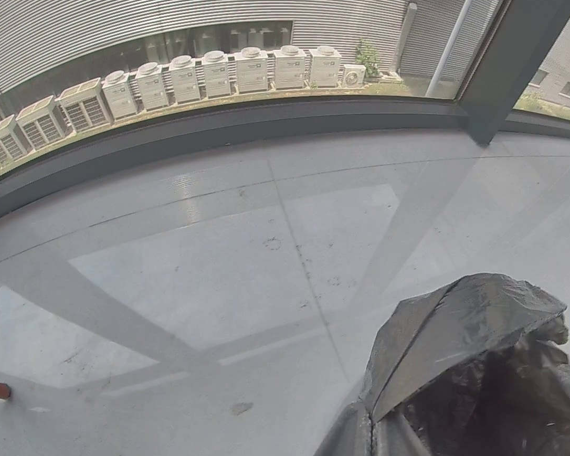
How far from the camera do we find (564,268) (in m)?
0.448

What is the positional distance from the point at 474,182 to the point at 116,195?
849 mm

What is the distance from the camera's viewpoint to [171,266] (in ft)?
1.562

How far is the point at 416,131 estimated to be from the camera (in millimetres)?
704

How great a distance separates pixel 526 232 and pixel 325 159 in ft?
1.780

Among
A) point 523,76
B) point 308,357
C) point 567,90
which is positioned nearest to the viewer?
point 308,357

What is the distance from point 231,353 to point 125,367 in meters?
0.174

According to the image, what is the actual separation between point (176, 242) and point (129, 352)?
0.660 ft

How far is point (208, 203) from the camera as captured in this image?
55.2cm

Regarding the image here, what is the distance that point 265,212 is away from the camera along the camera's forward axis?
53.8cm

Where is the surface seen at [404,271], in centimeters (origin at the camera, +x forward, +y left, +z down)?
(46.2, -21.7, 7.7)

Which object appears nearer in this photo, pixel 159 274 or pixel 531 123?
pixel 159 274

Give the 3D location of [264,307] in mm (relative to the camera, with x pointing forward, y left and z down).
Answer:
(431, 35, 125)

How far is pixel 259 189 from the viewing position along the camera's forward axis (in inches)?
22.49

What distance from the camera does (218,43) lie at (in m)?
0.528

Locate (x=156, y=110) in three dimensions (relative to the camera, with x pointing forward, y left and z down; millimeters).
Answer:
(607, 300, -267)

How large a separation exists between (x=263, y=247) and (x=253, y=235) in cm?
3.1

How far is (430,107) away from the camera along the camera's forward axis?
703mm

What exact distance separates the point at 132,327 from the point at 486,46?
3.513 ft

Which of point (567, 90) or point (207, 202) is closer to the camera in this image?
point (207, 202)

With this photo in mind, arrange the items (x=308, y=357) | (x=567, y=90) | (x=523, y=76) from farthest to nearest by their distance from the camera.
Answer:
1. (x=567, y=90)
2. (x=523, y=76)
3. (x=308, y=357)

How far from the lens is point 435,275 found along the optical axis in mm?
453
